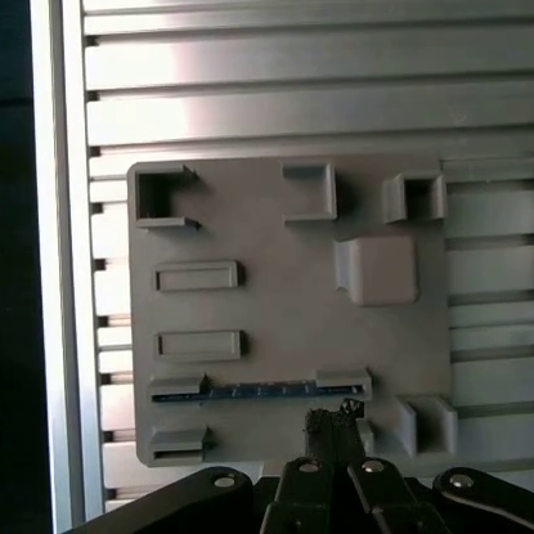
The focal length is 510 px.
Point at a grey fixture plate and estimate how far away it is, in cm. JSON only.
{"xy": [247, 282], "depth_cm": 34.9}
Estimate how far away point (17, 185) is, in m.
1.172
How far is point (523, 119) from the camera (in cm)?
36.4
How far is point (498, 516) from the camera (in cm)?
9.7
